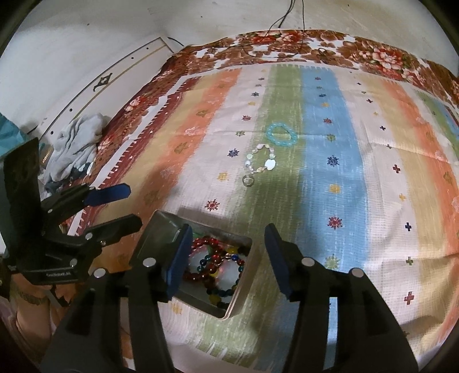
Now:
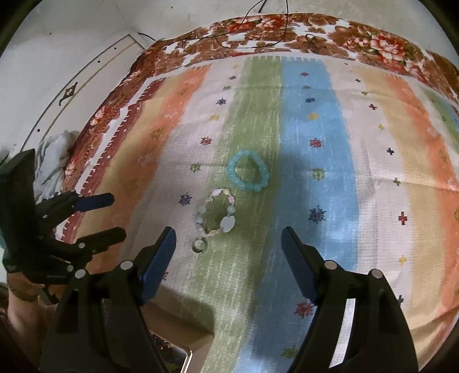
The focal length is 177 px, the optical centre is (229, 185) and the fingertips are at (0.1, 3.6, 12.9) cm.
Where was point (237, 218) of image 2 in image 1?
[276, 162]
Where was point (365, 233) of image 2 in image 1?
[369, 174]
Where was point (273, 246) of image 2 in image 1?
[304, 179]
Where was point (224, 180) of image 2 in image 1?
[264, 140]
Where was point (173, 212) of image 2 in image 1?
[223, 161]
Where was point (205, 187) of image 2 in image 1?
[249, 145]
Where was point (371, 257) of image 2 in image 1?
[376, 190]
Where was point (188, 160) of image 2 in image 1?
[233, 129]
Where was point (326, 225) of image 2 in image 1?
[340, 168]
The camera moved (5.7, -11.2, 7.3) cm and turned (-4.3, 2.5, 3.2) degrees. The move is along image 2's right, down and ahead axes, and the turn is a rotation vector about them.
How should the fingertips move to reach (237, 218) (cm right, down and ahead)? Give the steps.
Same point in image 1: (276, 162)
Lens distortion: small
Without the rotation = (276, 162) rotated by (4.3, -2.5, -3.2) degrees = (267, 146)
Shift in y = 146 - 218 = -72 px
Pixels from centre = 146 - 185 = -39 px
Depth = (focal length · move down - pixels from centre · move ahead) / shift = (177 · (-11.2) - (-39) · 7.3) / (-72) = (-1982.4 - (-284.7)) / (-72) = -1697.7 / (-72) = 23.6 cm
Right of the camera = (x - centre x) · depth / focal length = (237 - 229) · 23.6 / 177 = 1.1 cm
Down from the camera = (y - centre y) · depth / focal length = (218 - 185) · 23.6 / 177 = 4.4 cm
From the fingertips = (right, down, depth) - fingertips = (1.1, 4.4, 23.6) - (0.1, 3.6, 12.9) = (1.0, 0.8, 10.7) cm
Between the fingers? no
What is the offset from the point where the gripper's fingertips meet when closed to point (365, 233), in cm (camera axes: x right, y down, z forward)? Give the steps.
Same point in image 1: (369, 174)
Lens distortion: too large to triangulate
Estimated depth ≈ 16.9 cm
Right of the camera ≈ 17.3 cm
Down from the camera ≈ 6.1 cm
From the fingertips = (right, down, depth) - fingertips = (17.3, 6.1, 16.9) - (0.1, 3.6, 12.9) = (17.2, 2.5, 4.0) cm
Between the fingers? no
